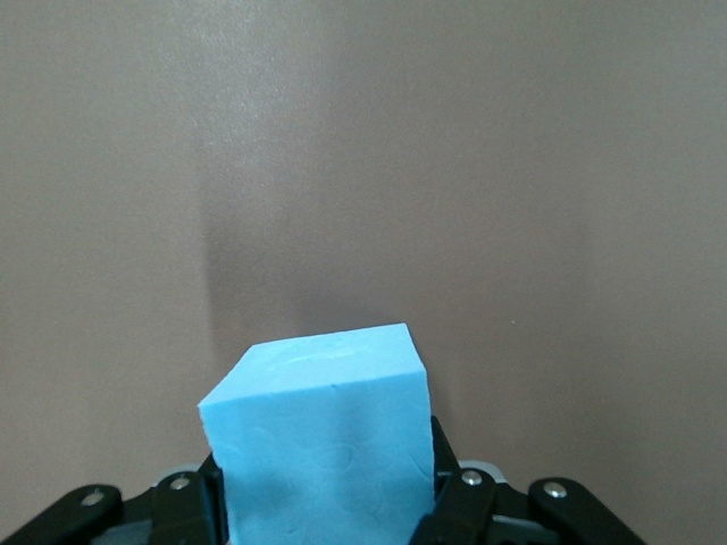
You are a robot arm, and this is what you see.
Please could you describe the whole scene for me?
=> A light blue block sits between the black fingers of a gripper at the bottom of the picture. Behind it is a plain grey-brown surface with a soft sheen and some faint shadows. Nothing else stands out in the view.
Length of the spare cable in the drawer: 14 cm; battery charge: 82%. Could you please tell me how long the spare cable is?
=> 14 cm
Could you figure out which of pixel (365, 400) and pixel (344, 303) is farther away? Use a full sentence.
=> Measured from the camera, the farther of pixel (365, 400) and pixel (344, 303) is pixel (344, 303).
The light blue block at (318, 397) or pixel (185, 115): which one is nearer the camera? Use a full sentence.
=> Between the light blue block at (318, 397) and pixel (185, 115), the one more in the foreground is the light blue block at (318, 397).
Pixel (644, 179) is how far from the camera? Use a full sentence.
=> From the lens, pixel (644, 179) is about 6.7 inches away.
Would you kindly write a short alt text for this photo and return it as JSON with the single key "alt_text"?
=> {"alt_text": "A light blue block between black gripper fingers in front of a plain grey-brown surface"}
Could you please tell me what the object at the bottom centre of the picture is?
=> A light blue block
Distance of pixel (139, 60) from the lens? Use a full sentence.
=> The distance from the camera to pixel (139, 60) is 6.3 inches.
